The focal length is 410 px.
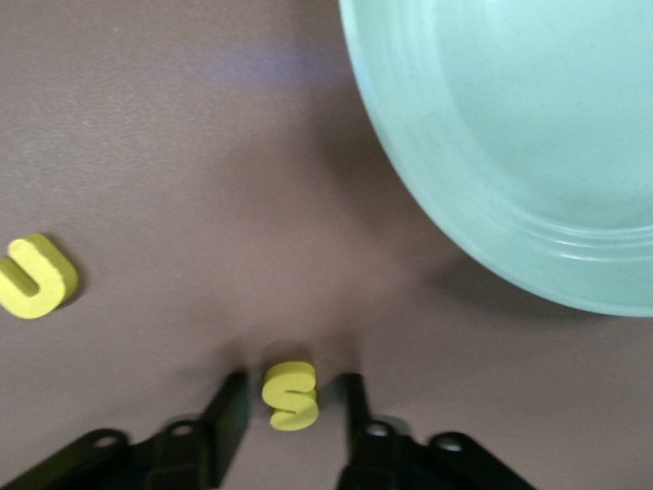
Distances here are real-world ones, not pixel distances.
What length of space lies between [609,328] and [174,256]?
0.163 m

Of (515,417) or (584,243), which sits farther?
(515,417)

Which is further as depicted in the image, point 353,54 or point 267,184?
point 267,184

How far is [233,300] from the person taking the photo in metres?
0.145

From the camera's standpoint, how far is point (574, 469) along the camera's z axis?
0.560 ft

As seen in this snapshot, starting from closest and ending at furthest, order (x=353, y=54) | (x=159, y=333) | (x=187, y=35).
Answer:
(x=353, y=54) < (x=187, y=35) < (x=159, y=333)

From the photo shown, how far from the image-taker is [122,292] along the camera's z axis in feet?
0.467

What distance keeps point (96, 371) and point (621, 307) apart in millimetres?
179

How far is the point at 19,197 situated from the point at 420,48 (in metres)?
0.135

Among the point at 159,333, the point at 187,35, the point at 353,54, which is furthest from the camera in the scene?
the point at 159,333

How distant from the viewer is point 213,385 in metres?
0.153

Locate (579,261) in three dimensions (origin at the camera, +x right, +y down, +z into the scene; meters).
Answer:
(0.083, 0.005, 0.135)

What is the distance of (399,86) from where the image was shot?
117 mm

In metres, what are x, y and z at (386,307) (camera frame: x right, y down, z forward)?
(0.022, 0.022, 0.148)

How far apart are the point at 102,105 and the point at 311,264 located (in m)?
0.083

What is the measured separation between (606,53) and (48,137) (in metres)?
0.176

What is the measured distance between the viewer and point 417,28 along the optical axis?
4.67 inches

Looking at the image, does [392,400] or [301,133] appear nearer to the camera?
[301,133]

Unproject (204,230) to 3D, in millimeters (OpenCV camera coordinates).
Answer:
(-41, -5, 138)

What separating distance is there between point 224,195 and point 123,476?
0.084m

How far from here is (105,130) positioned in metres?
0.129

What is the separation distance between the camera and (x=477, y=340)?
0.502 ft

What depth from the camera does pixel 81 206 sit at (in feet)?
0.442
